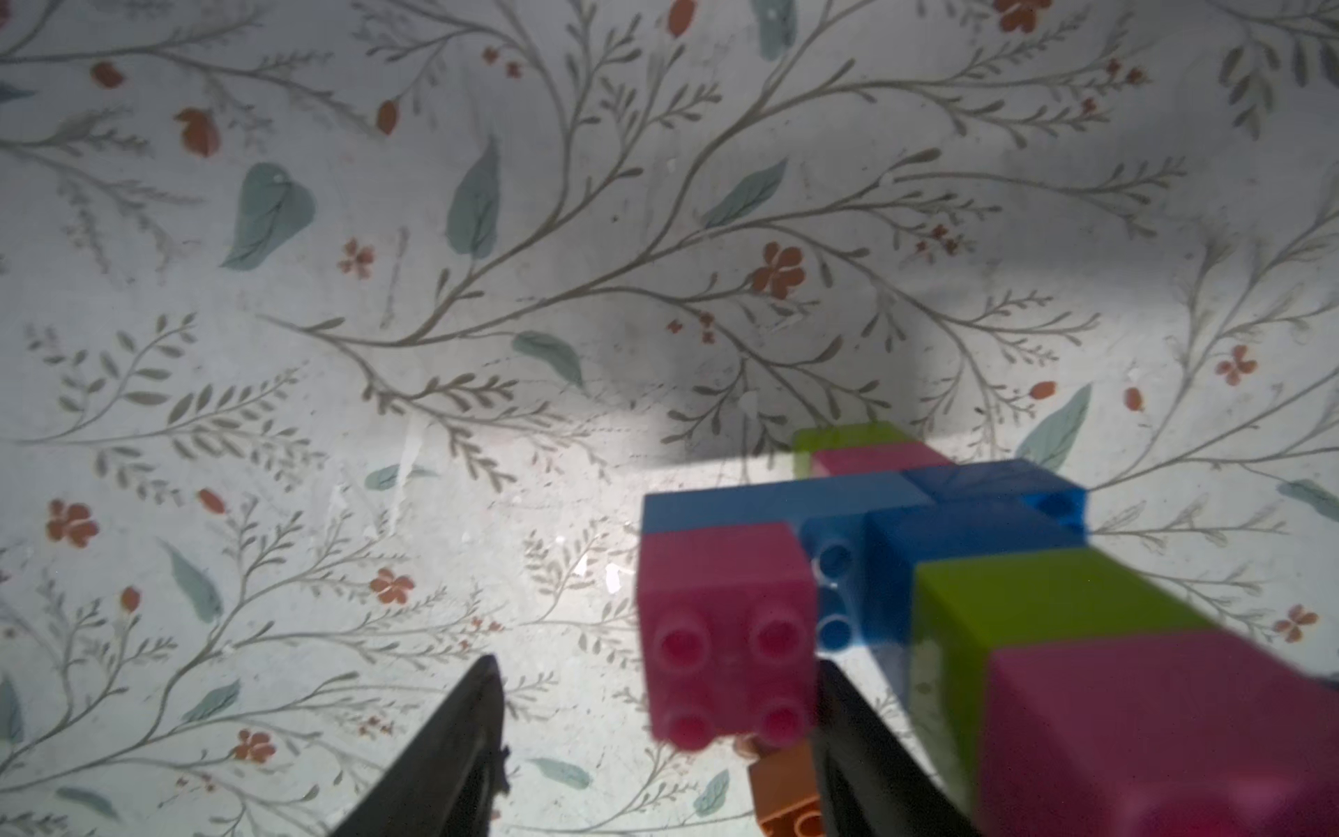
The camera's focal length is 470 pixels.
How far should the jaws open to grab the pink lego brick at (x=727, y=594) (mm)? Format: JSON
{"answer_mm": 29}
